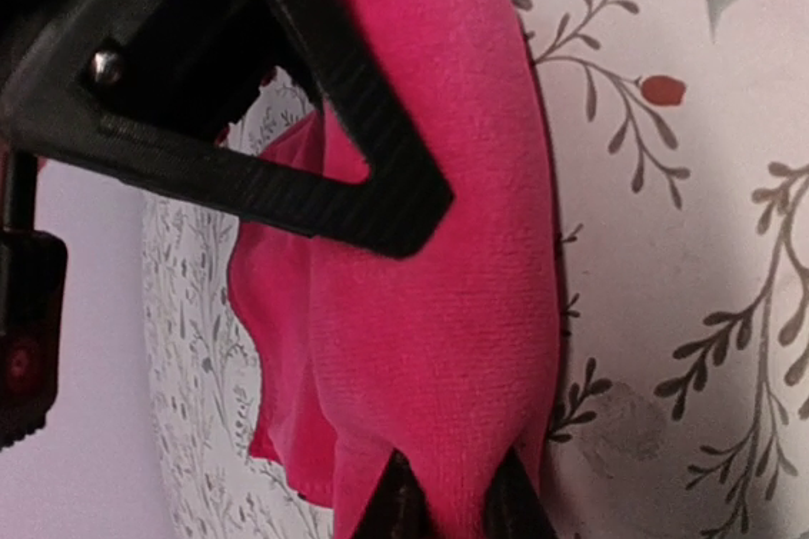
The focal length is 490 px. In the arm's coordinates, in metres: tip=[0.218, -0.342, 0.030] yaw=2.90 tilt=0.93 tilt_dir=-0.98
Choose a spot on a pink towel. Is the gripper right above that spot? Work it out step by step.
Pink towel: at (423, 356)
Spot straight below the gripper: (530, 435)
Error right in the image ≈ 0.010 m (measured parallel to the ground, though from here the point appears left of the landing spot)
Error up in the image ≈ 0.026 m
Image right, in the arm's axes = (cos(yaw), sin(yaw)) = (cos(2.90), sin(2.90)) = (-0.971, 0.239)
Image up, in the arm's axes = (-sin(yaw), cos(yaw)) = (-0.239, -0.971)
Move = error right × image right + error up × image up = 0.010 × (-0.971, 0.239) + 0.026 × (-0.239, -0.971) = (-0.016, -0.023) m
New position = tip + move = (0.218, -0.342) + (-0.016, -0.023) = (0.202, -0.365) m
Distance to move = √((-0.016)² + (-0.023)²) = 0.028 m
Lined up (within 0.02 m)? 0.028 ≥ 0.02, so no
